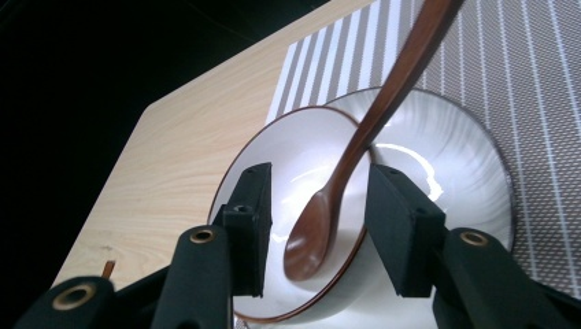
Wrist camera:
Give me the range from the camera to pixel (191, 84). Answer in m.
0.588 m
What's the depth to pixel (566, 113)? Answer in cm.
15.6 cm
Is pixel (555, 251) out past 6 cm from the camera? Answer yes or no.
yes
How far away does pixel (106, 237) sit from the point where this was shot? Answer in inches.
19.4 in
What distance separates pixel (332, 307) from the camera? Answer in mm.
129 mm
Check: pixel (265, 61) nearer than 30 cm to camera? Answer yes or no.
no
